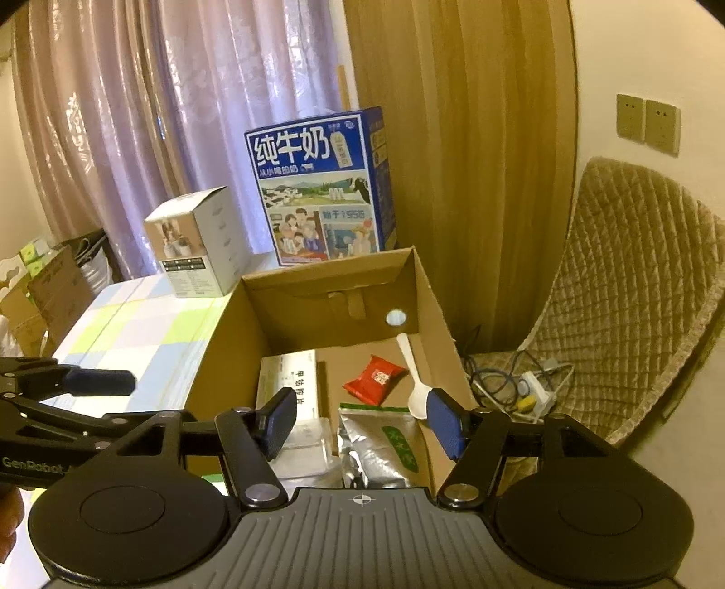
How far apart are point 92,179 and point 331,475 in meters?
1.853

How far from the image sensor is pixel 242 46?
1.025 metres

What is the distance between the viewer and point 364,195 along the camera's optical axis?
51.3cm

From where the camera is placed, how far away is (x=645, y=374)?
1.353 feet

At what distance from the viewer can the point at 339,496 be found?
5.7 cm

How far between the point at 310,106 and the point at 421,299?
1202mm

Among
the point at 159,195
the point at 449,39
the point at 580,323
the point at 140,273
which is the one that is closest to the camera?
the point at 449,39

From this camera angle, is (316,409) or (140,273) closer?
(316,409)

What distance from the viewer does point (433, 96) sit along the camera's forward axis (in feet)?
1.799

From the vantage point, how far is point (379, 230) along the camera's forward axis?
549mm

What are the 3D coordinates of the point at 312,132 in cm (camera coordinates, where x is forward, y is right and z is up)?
(47.0, -7.0, 28.1)

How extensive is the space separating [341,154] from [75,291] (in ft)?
4.573

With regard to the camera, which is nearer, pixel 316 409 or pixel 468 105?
pixel 316 409

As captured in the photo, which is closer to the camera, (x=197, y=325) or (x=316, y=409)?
(x=316, y=409)

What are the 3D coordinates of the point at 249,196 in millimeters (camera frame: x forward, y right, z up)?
(1424, -493, 534)

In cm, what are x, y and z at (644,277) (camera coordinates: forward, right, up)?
(42.2, 48.6, 6.3)

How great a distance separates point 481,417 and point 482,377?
2.371 ft

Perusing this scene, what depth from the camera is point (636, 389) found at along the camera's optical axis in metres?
0.434

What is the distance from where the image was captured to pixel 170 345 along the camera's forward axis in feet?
1.698

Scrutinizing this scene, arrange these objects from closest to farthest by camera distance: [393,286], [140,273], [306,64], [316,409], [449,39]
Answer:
[316,409]
[393,286]
[449,39]
[306,64]
[140,273]

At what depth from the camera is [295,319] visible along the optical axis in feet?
1.396

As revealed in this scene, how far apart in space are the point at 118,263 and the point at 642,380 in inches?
83.22

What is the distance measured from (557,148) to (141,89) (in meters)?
1.592
